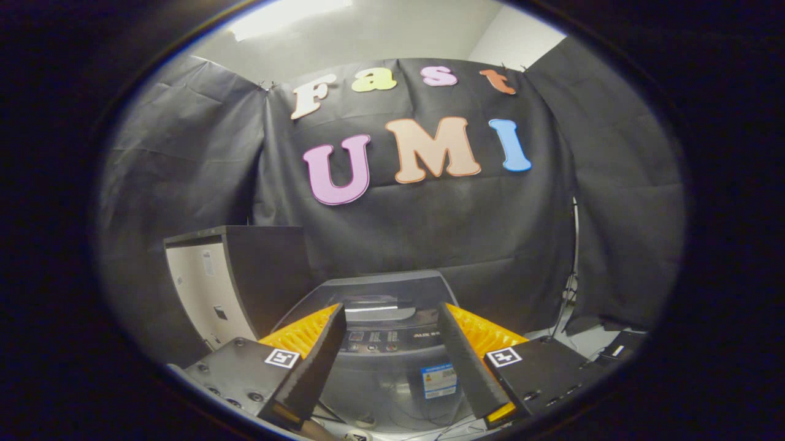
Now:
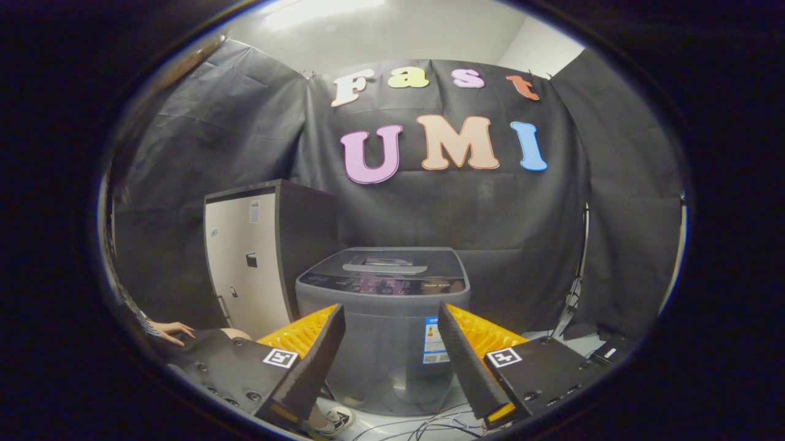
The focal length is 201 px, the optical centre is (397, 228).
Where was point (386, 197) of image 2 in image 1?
[359, 218]
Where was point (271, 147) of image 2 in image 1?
[230, 172]
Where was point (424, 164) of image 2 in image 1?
[398, 177]
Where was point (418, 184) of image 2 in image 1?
[393, 200]
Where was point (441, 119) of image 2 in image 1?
[412, 123]
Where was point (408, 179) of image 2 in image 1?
[382, 195]
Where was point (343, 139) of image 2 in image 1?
[306, 156]
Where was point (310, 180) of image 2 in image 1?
[274, 205]
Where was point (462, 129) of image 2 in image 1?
[436, 133]
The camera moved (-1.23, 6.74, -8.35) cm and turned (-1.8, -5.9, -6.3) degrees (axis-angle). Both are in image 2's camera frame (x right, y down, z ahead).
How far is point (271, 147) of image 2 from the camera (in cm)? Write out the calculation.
In image 1: (230, 172)
Lens distortion: too large to triangulate
Depth ~ 72.7 cm
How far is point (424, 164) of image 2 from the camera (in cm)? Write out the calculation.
In image 1: (398, 177)
Lens distortion: too large to triangulate
Depth ~ 76.4 cm
